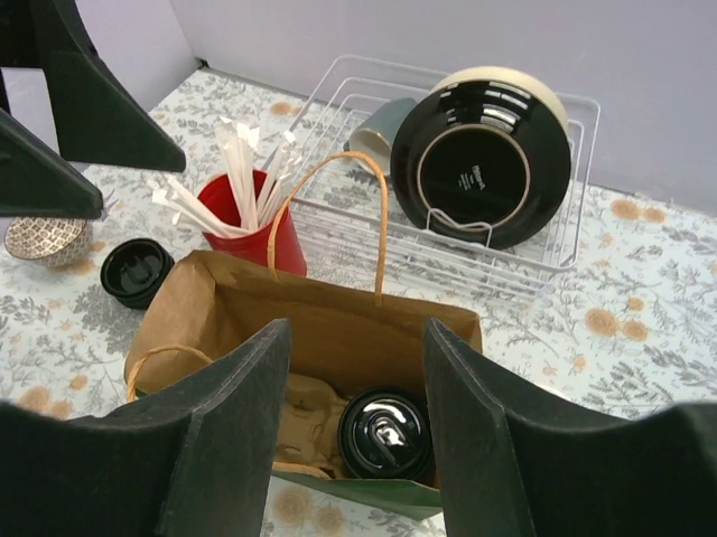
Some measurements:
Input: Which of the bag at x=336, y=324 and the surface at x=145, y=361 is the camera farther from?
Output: The bag at x=336, y=324 is further.
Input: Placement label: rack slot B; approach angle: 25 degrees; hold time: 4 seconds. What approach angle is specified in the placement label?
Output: 25 degrees
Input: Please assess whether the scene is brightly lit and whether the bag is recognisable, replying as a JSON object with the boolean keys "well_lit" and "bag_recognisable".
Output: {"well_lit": true, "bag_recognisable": true}
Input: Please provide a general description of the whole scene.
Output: The view looks down past dark gripper parts onto a surface with a speckled floral pattern, set against a pale wall. An open bag with a brown interior stands in front and holds a round black item. Behind it are a red container filled with slim white items and a wire rack holding dishware.
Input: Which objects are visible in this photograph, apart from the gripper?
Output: The photograph shows an open bag with handles, a round black item, a red container of slim white items, a wire rack with a round black dish and a cup, a small black container, and a small patterned bowl.
